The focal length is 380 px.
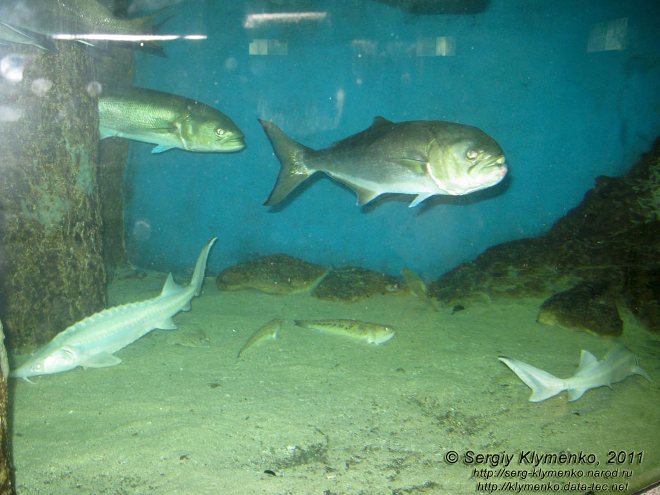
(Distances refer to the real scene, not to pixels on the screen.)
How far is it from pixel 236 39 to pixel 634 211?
284 inches

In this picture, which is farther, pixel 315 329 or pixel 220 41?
pixel 220 41

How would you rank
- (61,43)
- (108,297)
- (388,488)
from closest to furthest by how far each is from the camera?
1. (388,488)
2. (61,43)
3. (108,297)

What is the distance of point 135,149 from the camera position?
754cm

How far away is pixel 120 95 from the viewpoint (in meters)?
4.89

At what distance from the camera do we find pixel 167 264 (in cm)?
787

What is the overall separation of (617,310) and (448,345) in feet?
8.00

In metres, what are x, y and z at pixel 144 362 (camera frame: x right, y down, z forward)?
(-1.98, 1.23, 4.05)

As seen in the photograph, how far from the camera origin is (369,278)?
6312mm

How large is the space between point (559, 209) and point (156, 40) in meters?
6.85

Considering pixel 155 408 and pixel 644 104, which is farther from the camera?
pixel 644 104

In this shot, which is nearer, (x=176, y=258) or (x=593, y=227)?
(x=593, y=227)

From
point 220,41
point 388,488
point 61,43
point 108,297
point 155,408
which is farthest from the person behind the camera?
point 220,41

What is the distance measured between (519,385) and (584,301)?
86.2 inches

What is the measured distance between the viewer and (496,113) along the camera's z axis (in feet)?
21.2

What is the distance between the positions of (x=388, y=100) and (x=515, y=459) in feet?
18.9

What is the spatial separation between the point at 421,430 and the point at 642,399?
2.06 m

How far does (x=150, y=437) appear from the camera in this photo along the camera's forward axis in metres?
2.77

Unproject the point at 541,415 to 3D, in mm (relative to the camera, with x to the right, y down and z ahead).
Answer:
(1716, 1361, 3076)

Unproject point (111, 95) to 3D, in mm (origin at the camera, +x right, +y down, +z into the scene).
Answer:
(-2816, -1953, 4883)

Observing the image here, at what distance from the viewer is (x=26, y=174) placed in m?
3.98

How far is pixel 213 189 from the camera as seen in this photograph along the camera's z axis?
7.41 m

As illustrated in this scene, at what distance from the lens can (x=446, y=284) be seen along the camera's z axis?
6.18 metres
